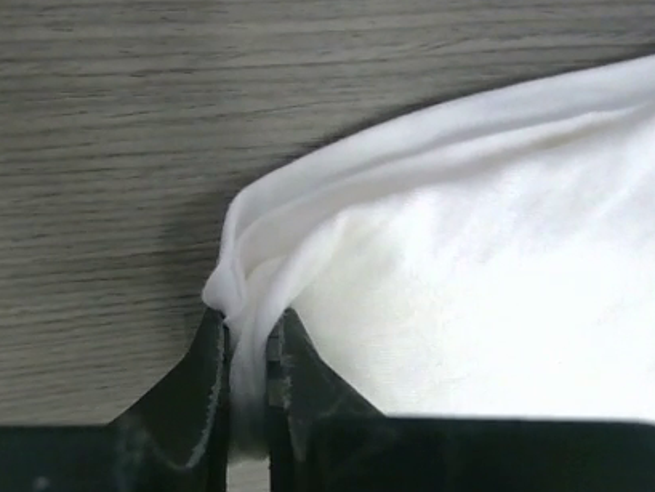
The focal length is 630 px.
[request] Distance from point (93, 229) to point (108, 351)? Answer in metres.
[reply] 0.030m.
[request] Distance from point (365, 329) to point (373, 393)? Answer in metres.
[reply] 0.019m.
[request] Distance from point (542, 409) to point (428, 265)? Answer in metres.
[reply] 0.061m.
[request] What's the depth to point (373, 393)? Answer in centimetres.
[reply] 16.0cm.
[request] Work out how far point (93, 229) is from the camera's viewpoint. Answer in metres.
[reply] 0.137m.
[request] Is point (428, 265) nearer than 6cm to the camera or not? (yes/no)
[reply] No.
